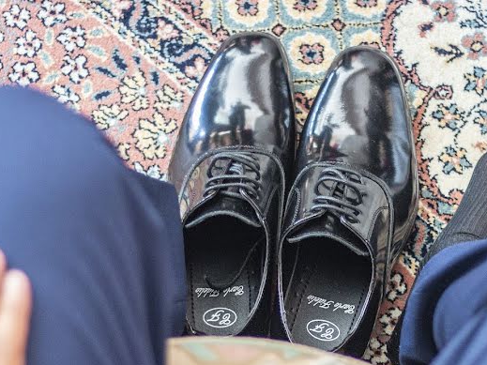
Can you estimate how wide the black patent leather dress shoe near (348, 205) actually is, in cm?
I'd estimate 11.6cm.
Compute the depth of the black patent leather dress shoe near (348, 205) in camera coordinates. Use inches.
34.5in, roughly.
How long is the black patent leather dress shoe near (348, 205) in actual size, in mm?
around 278mm
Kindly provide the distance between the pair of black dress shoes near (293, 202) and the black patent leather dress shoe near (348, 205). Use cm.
Somewhere around 5.7cm.
